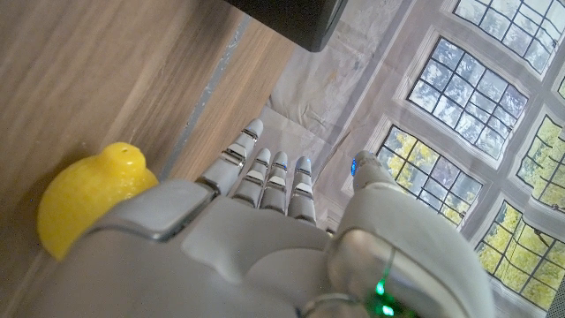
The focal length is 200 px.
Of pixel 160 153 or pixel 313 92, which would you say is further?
pixel 313 92

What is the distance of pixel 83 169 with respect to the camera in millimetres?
108

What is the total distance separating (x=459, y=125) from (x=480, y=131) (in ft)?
0.181

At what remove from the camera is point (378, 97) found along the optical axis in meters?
0.468

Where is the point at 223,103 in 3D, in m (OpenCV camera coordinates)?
(-0.085, -0.079, 0.271)

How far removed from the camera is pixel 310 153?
46.9 centimetres

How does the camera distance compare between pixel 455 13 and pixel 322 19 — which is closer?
pixel 322 19

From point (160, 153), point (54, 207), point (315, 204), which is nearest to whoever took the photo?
point (54, 207)

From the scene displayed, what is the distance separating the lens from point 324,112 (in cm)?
47.2

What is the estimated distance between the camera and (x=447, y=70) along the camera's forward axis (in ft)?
1.536

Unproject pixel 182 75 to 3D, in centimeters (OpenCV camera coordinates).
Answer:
(-9.0, -7.3, 17.1)

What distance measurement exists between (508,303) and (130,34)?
2.900 feet

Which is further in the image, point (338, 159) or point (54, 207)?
point (338, 159)

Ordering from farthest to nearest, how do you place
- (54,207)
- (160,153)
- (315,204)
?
(315,204), (160,153), (54,207)

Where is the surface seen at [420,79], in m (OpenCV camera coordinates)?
(0.323, -0.189, 0.468)

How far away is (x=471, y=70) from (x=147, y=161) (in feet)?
2.217

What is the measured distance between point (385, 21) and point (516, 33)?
0.314 m

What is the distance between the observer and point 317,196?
466 millimetres

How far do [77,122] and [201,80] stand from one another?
11.1cm

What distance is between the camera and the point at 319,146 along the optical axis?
0.469 meters

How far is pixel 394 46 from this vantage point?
47.2 centimetres

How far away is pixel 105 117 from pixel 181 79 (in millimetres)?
67

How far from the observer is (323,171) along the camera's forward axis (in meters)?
0.466
